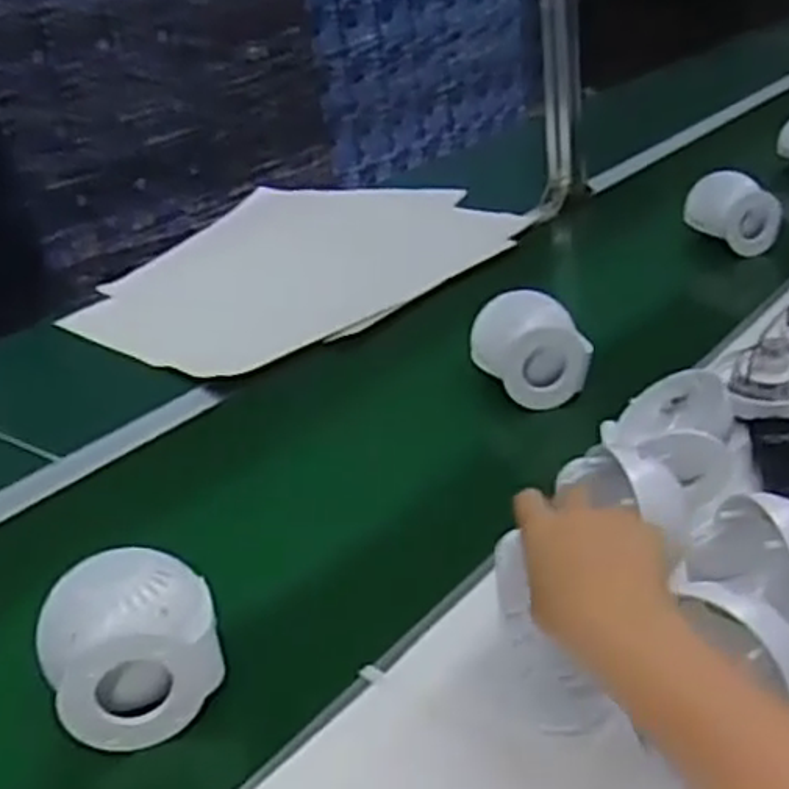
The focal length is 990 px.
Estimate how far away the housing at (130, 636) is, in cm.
65.5
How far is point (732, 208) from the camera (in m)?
1.326
